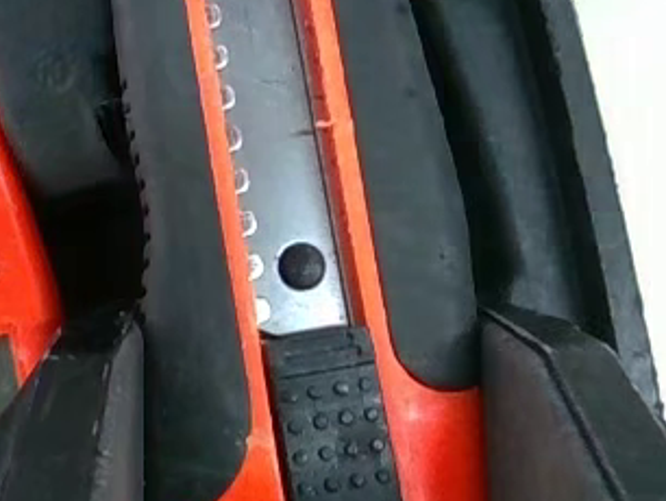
Please give distance of the orange-black utility knife at (290, 214) from the surface at (399, 367). Give it in cm. Return JSON.
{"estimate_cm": 2.2}
Tell me the distance between the camera and the orange-black utility knife at (290, 214). Give it in cm. Return JSON.
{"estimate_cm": 10.1}
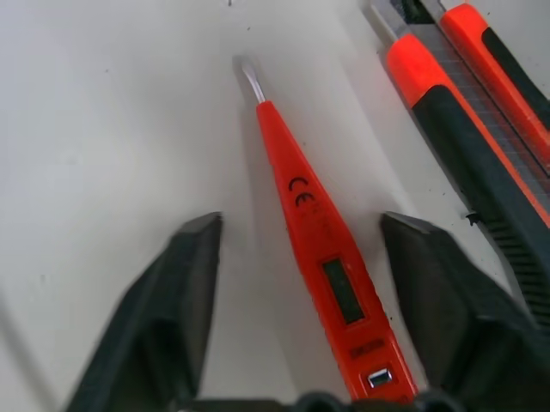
Please give distance of the surface at (137, 128) from the orange screwdriver at (318, 249). Give it in cm. Return JSON.
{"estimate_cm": 6.6}
Tell me the distance between the camera and the orange screwdriver at (318, 249). Give it in cm. Return JSON.
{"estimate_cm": 9.2}
